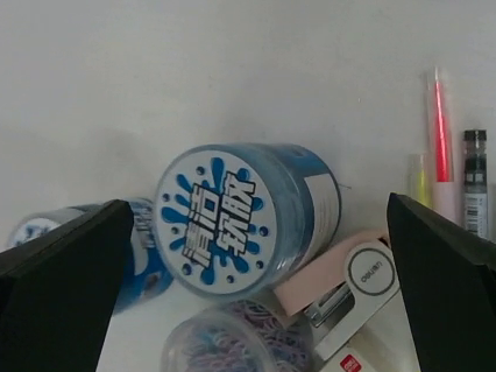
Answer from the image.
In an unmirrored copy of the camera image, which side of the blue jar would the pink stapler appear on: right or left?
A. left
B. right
B
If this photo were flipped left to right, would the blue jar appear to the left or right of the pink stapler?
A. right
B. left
A
